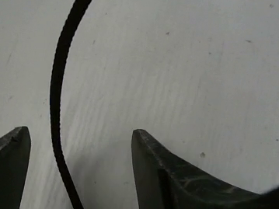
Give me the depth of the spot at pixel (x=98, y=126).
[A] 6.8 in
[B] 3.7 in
[A]
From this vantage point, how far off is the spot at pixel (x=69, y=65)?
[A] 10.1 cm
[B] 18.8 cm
[B]
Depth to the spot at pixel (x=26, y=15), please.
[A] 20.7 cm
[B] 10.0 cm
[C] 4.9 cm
[A]
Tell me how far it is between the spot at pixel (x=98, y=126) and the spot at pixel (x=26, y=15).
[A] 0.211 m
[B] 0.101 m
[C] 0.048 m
[B]
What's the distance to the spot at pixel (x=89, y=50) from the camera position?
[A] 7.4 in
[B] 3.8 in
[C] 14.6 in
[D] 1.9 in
[A]
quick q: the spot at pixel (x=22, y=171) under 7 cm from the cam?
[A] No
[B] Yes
[A]
